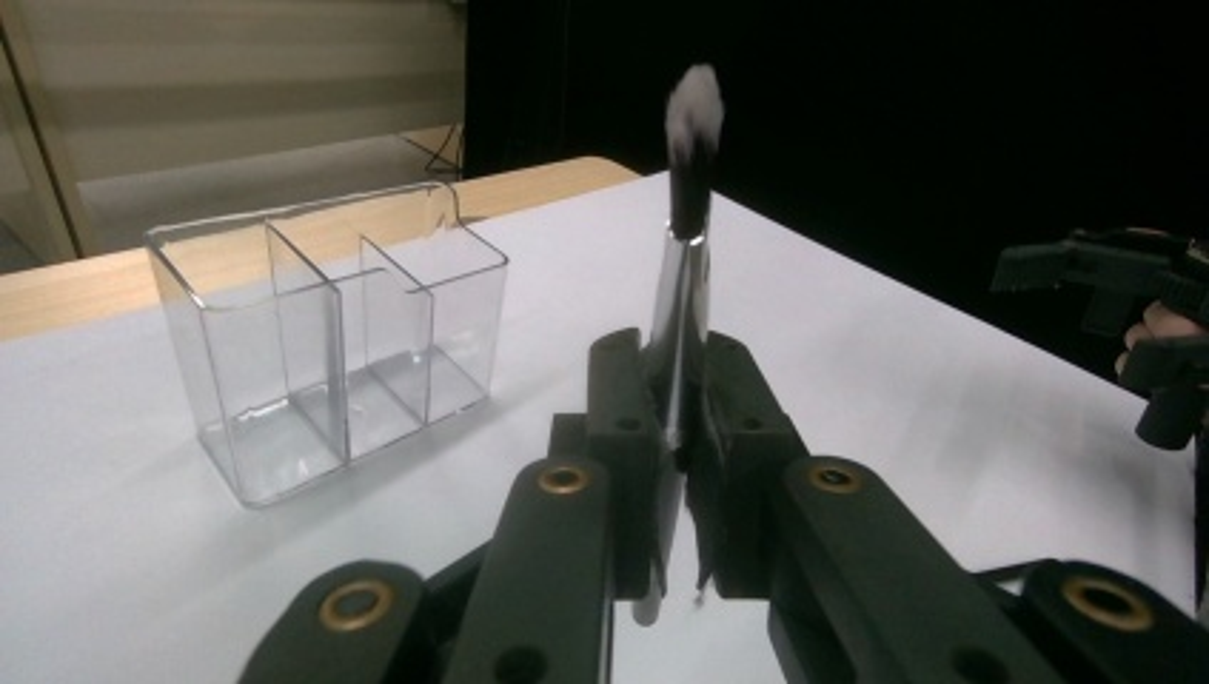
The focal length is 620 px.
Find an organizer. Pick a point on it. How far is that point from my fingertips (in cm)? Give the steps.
Where the fingertips would meet: at (662, 377), depth: about 11.2 cm
Organizer: at (335, 294), depth: about 21.7 cm
Forward = object depth - fingertip depth = 21.7 - 11.2 = 10.5 cm
Right of the fingertips: about -10.5 cm
Down from the fingertips: about -2.3 cm
Distance = sqrt(forward^2 + right^2 + down^2) = sqrt(10.5^2 + (-10.5)^2 + (-2.3)^2) = 15.0 cm
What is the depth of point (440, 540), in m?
0.258
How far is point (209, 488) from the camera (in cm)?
25.4
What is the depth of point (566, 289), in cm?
43.7
